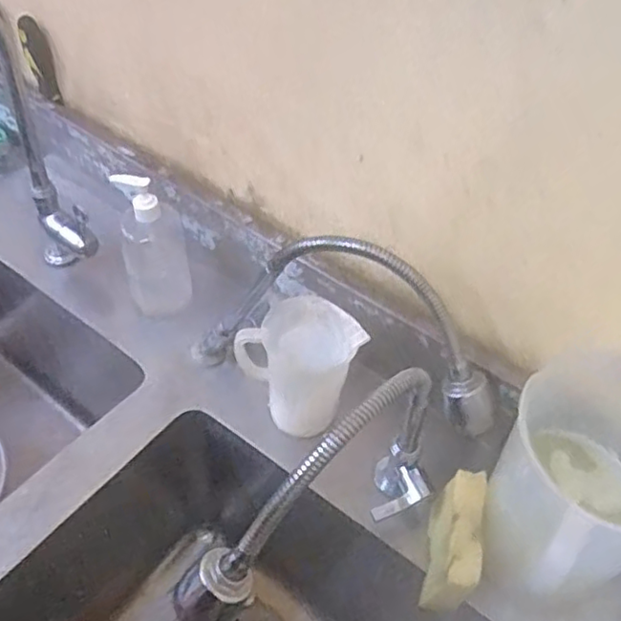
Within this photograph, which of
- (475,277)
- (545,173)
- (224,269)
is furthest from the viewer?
(224,269)

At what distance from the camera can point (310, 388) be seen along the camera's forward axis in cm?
68.6

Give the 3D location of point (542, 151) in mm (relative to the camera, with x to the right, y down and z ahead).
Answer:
(176, -121, 497)

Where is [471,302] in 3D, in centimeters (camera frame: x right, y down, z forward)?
(14.7, -0.7, 59.8)

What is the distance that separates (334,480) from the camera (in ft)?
2.234

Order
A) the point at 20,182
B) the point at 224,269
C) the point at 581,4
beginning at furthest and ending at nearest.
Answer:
1. the point at 20,182
2. the point at 224,269
3. the point at 581,4

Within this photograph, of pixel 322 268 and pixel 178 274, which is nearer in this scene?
pixel 322 268

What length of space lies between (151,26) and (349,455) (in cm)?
53.0

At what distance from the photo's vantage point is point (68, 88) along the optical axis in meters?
0.859

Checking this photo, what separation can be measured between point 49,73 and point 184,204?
27.7 centimetres

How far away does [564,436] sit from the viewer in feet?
1.897

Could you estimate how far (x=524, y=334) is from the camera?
0.573m

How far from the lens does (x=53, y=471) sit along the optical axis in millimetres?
665

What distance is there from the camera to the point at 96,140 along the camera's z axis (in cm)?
82.6

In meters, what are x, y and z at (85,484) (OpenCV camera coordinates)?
(-0.222, 0.172, 0.652)

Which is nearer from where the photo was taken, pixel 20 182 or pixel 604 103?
pixel 604 103

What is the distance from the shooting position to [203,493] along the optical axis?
79.0cm

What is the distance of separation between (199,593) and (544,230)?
1.277 ft

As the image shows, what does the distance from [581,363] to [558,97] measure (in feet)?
0.739

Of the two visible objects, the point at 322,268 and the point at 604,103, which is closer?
the point at 604,103

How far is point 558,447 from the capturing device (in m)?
0.581

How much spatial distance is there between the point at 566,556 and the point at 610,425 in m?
0.166

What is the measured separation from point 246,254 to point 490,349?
306mm
